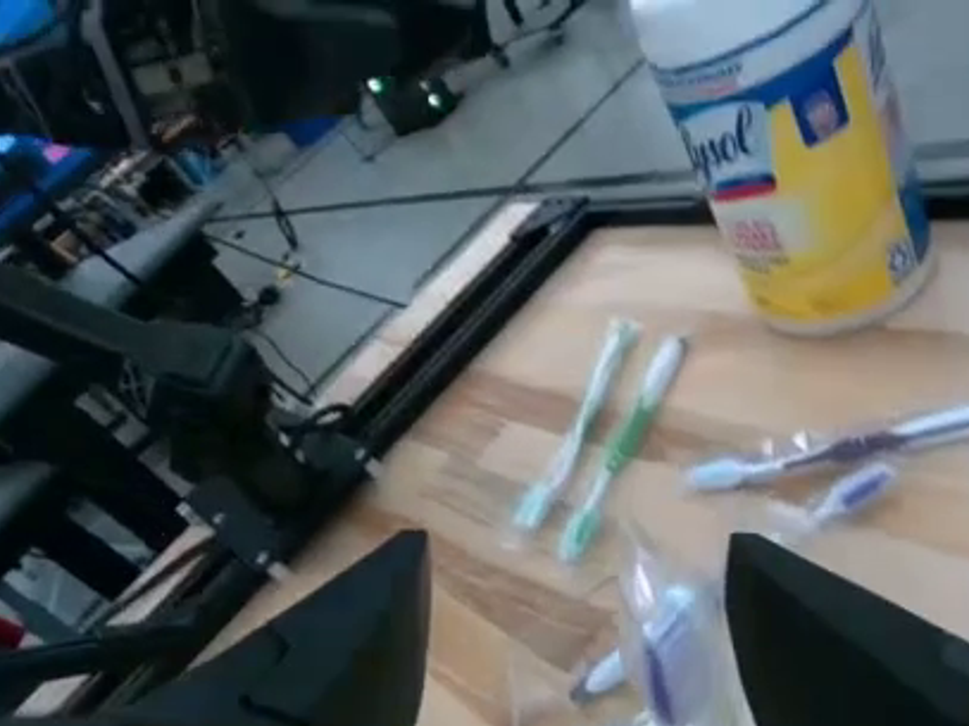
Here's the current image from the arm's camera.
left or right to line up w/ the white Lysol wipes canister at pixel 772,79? right
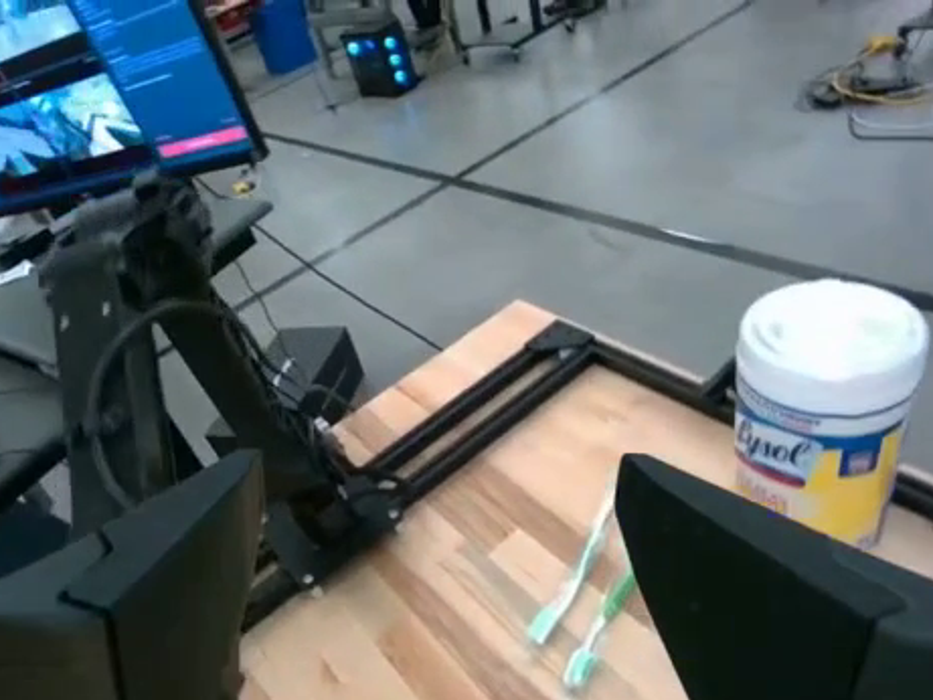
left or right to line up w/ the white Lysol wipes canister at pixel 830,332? right
